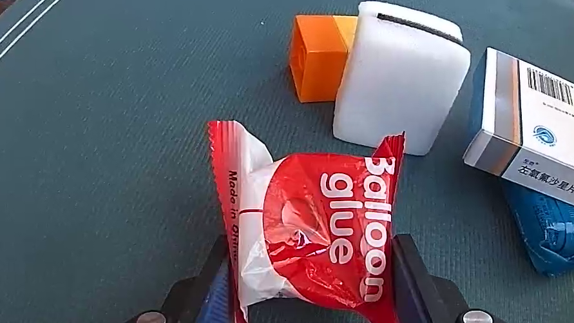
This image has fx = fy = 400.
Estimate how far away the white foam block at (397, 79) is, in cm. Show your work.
Actual size ≈ 4.7 cm
Endpoints: (344, 67), (457, 94)
Apparent size = √((457 - 344)² + (94 - 67)²) = 116 px
Distance = focal length · actual size / apparent size = 400 · 4.7 / 116 = 16.2 cm
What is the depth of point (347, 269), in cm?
10.6
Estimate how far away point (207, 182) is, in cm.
15.9
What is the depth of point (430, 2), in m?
0.294
